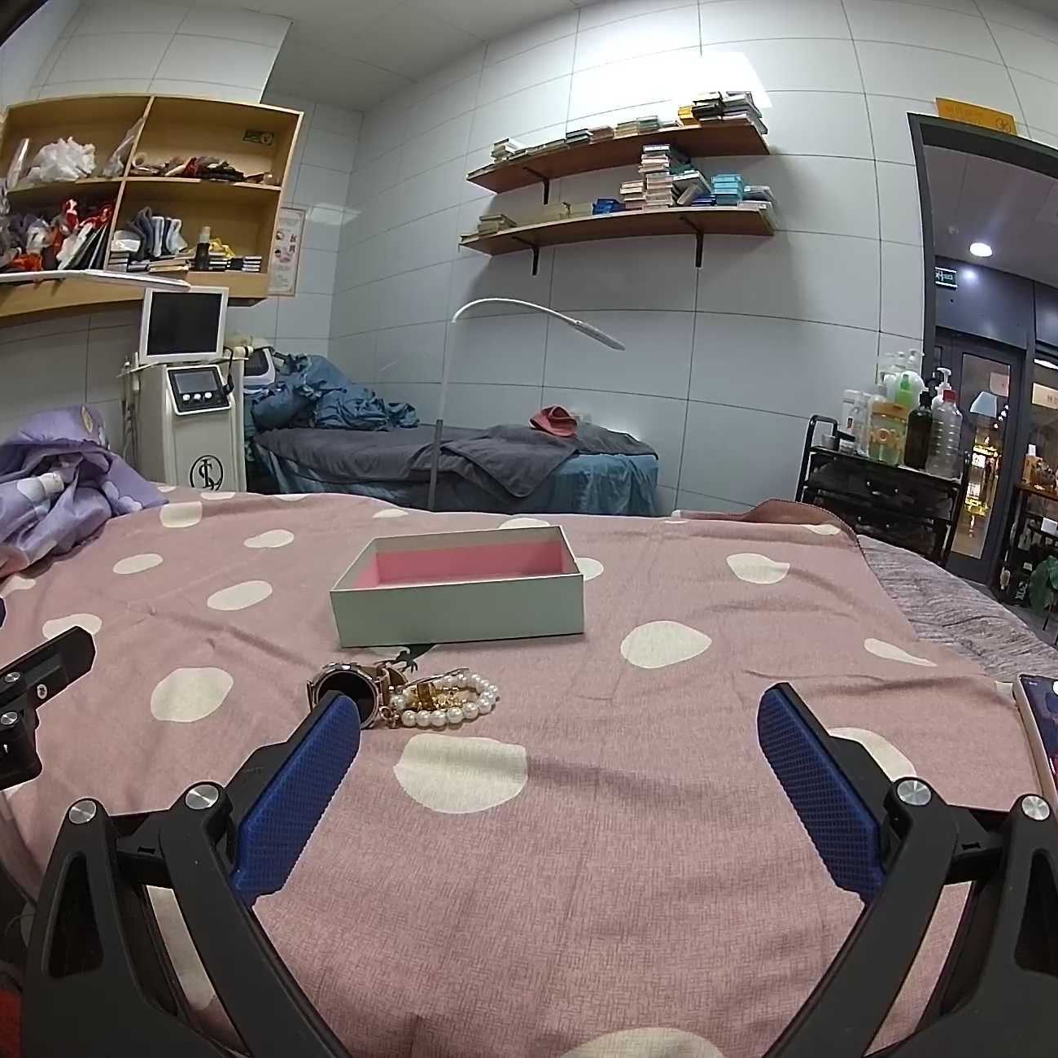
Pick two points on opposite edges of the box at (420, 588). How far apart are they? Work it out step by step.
Real size ≈ 19.6 cm
Edge pixels: (330, 594), (582, 579)
Size in the image = √((582 − 330)² + (594 − 579)²) = 252 px
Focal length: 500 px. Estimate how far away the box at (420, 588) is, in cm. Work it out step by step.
Distance from the camera = focal length × real size ÷ size in the image = 500 × 19.6 ÷ 252 = 38.9 cm
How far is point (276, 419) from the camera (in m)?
1.850
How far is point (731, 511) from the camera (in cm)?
153.2
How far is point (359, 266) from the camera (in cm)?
245.1
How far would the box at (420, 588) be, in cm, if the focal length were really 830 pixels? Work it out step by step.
Distance from the camera = focal length × real size ÷ size in the image = 830 × 19.6 ÷ 252 = 64.6 cm
